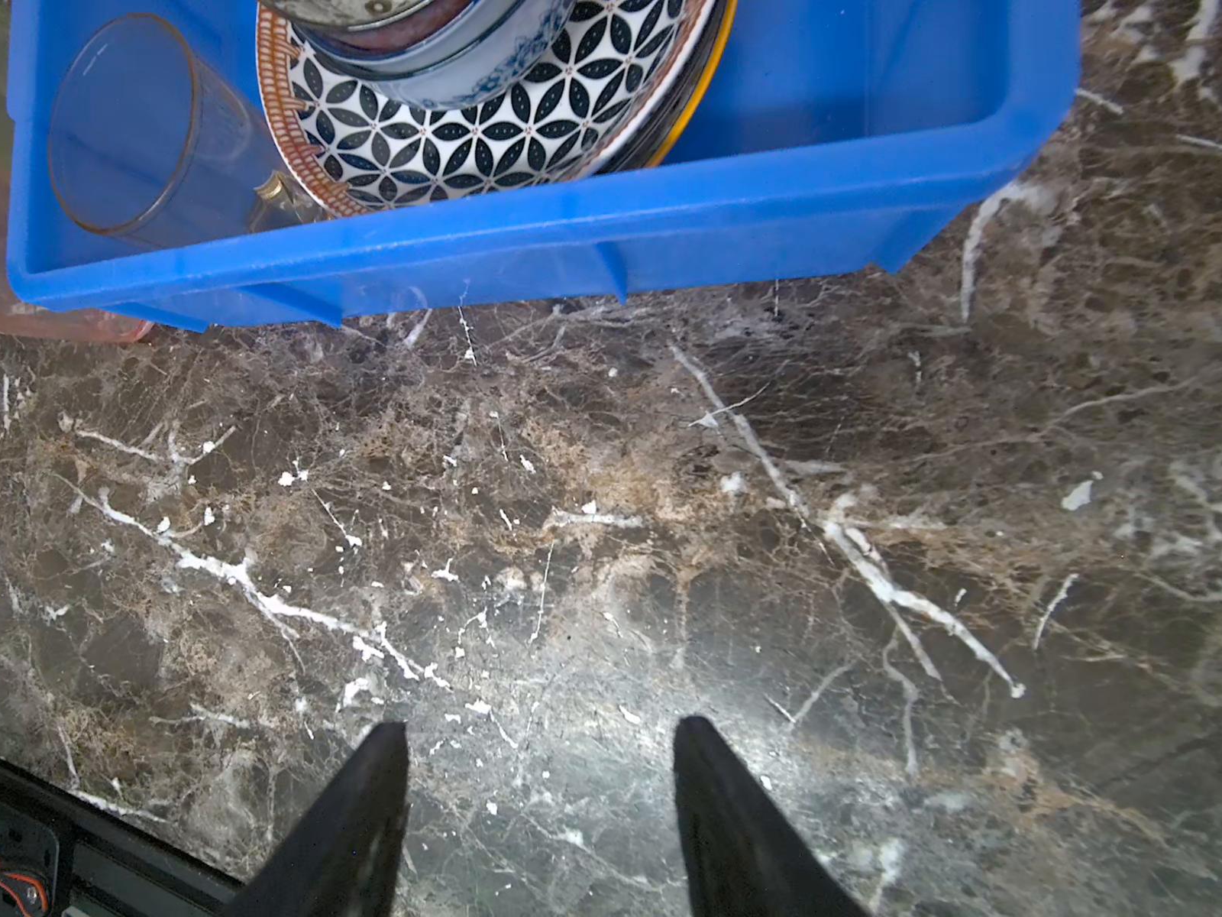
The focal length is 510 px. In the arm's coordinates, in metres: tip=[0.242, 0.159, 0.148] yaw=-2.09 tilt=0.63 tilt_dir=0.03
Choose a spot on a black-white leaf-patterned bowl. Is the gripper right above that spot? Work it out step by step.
Black-white leaf-patterned bowl: pixel (376, 154)
Spot straight below the gripper: (648, 597)
Error right in the picture ≈ -0.113 m
Error up in the picture ≈ 0.185 m
Picture right, in the arm's axes = (cos(yaw), sin(yaw)) = (cos(-2.09), sin(-2.09)) = (-0.496, -0.868)
Picture up, in the arm's axes = (-sin(yaw), cos(yaw)) = (0.868, -0.496)
Move = error right · picture right + error up · picture up = -0.113 · (-0.496, -0.868) + 0.185 · (0.868, -0.496) = (0.217, 0.006) m
Goal = tip + move = (0.242, 0.159) + (0.217, 0.006) = (0.459, 0.165) m
Length of the move = √(0.217² + 0.006²) = 0.217 m
Lined up (within 0.02 m)? 0.217 ≥ 0.02, so no
